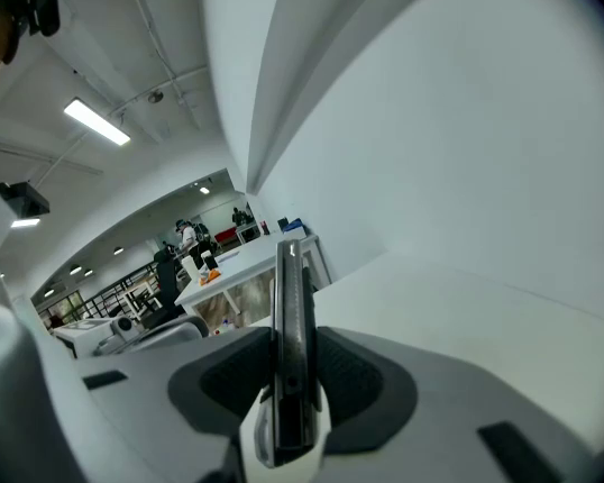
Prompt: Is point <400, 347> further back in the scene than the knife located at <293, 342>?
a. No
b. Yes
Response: a. No

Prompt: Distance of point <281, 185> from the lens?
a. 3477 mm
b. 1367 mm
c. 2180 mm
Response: b. 1367 mm

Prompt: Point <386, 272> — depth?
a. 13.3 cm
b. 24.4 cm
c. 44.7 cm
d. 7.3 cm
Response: c. 44.7 cm

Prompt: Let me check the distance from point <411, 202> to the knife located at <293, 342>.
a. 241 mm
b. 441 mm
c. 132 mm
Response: b. 441 mm

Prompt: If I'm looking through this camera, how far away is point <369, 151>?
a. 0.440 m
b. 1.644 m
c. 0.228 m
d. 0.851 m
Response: a. 0.440 m

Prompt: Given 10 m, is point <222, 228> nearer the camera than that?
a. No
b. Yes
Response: b. Yes

